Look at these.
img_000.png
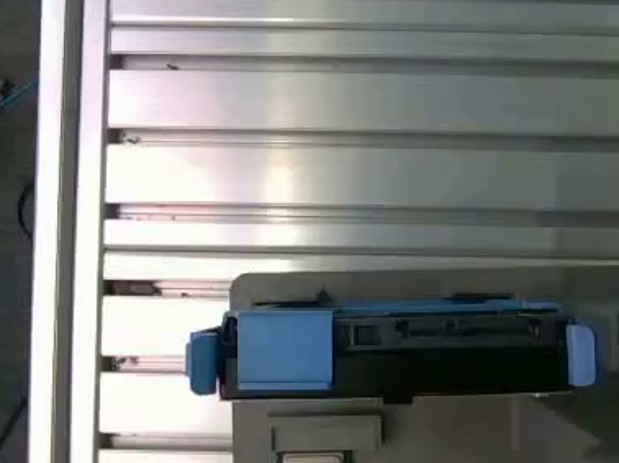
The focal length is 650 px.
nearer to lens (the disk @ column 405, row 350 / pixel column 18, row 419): disk @ column 405, row 350
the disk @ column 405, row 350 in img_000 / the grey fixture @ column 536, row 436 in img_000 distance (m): 0.17
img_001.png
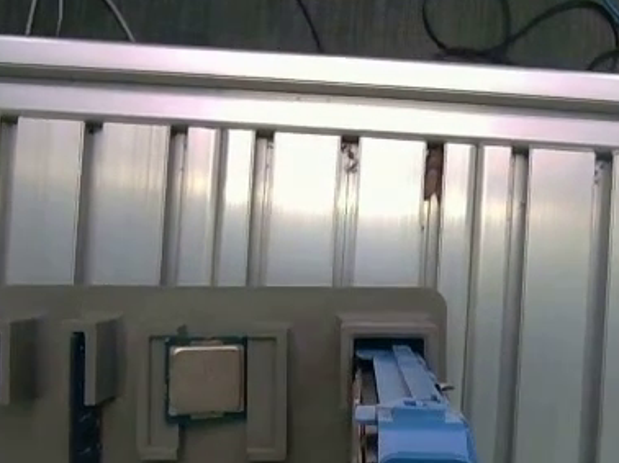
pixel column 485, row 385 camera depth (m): 0.29
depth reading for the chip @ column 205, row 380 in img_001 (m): 0.28
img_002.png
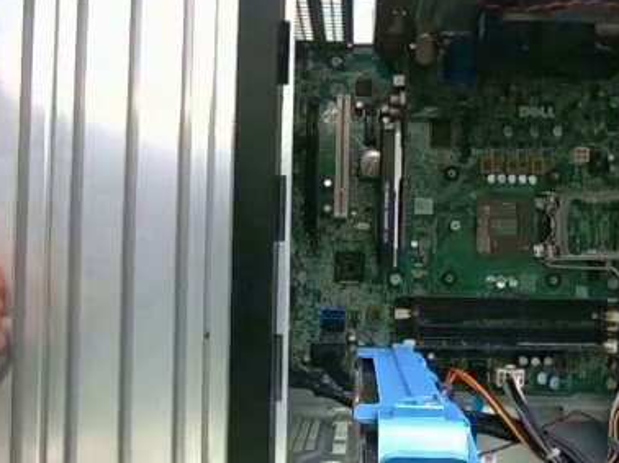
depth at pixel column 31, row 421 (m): 0.49
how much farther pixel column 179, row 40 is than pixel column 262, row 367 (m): 0.20
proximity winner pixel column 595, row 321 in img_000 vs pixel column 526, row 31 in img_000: pixel column 595, row 321 in img_000
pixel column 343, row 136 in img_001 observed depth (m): 0.31
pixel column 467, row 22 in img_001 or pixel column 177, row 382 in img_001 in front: pixel column 177, row 382 in img_001
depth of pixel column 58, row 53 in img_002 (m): 0.51
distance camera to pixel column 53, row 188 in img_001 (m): 0.31
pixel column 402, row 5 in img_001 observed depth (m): 1.17
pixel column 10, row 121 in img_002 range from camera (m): 0.51
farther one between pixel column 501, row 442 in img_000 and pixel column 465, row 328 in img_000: pixel column 501, row 442 in img_000
